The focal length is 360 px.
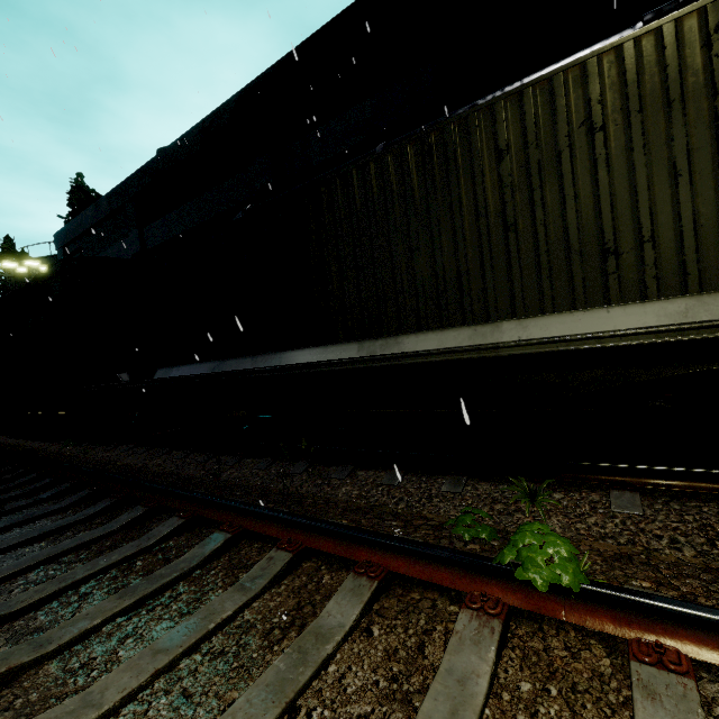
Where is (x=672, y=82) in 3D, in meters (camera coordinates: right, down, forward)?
(2.69, -2.38, 3.09)

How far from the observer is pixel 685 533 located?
275cm

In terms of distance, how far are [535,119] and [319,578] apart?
468 centimetres

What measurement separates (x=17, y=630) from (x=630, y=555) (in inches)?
171

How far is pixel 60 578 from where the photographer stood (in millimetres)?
2936

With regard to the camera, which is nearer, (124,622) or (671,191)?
(124,622)

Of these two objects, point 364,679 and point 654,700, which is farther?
point 364,679

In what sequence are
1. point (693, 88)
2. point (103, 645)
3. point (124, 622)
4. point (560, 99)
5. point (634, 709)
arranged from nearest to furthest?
1. point (634, 709)
2. point (103, 645)
3. point (124, 622)
4. point (693, 88)
5. point (560, 99)

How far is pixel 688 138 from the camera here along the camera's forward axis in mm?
3070

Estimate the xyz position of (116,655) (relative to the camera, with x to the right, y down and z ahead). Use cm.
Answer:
(-144, 175, 212)

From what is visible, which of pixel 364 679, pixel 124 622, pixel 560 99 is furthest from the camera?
pixel 560 99

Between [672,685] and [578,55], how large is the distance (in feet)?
27.5

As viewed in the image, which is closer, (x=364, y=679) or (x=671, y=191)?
(x=364, y=679)

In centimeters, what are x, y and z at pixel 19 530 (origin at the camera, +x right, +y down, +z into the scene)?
(-395, 199, 418)

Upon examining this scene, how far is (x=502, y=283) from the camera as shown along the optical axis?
13.1ft

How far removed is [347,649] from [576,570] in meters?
1.29

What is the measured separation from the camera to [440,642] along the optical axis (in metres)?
1.95

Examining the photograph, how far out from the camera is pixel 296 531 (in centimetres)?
303

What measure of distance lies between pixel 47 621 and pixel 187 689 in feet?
4.72

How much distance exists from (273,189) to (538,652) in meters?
12.9

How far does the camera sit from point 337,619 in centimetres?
213

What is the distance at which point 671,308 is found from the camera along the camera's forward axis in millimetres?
3137

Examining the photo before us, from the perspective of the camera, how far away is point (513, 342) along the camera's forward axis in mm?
3777
